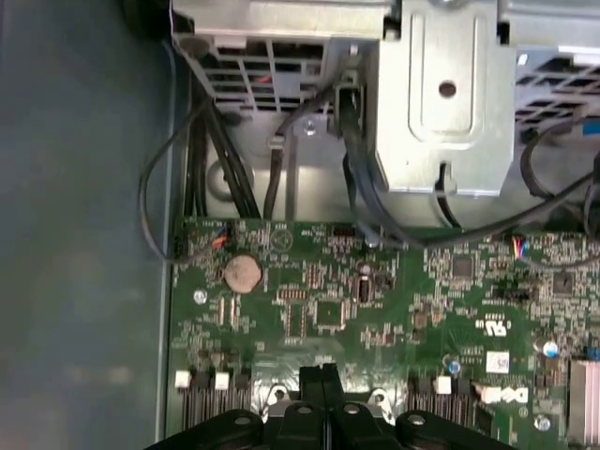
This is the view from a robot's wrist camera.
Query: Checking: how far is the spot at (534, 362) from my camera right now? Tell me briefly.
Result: That's 20.8cm.
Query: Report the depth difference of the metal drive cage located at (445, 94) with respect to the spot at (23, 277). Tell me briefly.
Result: The metal drive cage located at (445, 94) is 3.2cm farther back.
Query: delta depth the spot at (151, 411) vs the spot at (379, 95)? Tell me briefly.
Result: Estimated 6.4cm.
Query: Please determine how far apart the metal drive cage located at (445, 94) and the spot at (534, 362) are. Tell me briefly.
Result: It's about 16.8cm.
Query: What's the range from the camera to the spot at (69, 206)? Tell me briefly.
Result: 11.6cm, roughly.
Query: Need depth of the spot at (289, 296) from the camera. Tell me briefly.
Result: Roughly 20.8cm from the viewpoint.
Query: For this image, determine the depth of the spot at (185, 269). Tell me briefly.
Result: Roughly 20.8cm from the viewpoint.
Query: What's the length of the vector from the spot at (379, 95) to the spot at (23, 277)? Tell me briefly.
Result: Roughly 12.0cm in a straight line.
